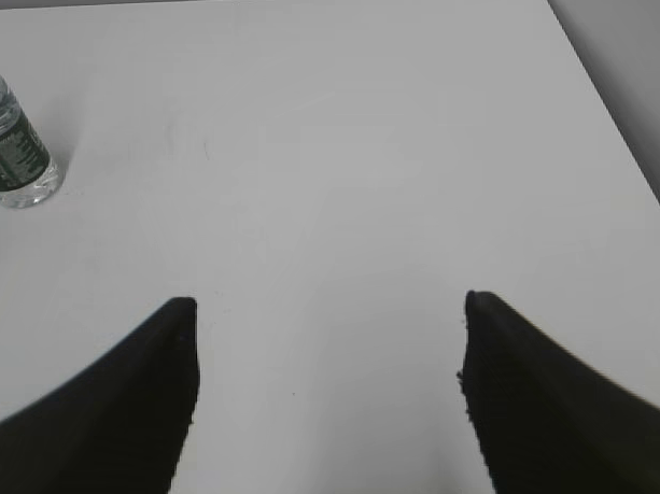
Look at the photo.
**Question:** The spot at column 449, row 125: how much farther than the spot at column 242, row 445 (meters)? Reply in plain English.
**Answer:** About 0.171 m further away.

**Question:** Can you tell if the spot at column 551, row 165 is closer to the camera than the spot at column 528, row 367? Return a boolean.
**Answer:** false

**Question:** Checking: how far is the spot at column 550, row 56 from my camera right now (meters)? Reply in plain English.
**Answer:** It's 0.577 m away.

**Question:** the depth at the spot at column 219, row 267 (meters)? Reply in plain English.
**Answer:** 0.426 m or so.

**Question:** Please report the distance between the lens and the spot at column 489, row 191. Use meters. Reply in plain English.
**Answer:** I'd estimate 0.466 m.

